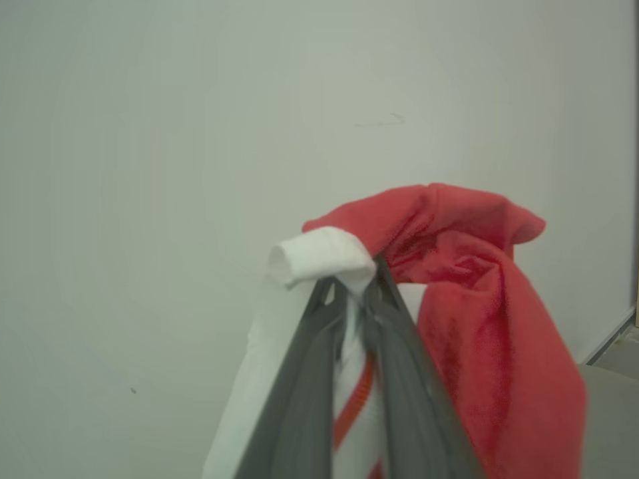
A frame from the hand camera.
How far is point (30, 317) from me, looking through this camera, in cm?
about 33.6 centimeters
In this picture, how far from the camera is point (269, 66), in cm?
about 37.8 centimeters
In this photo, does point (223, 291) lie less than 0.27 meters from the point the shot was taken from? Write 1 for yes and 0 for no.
0
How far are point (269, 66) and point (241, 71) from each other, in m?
about 0.033 meters
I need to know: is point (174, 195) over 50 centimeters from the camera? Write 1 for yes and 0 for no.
0
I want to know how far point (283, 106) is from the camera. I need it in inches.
about 15.4 inches
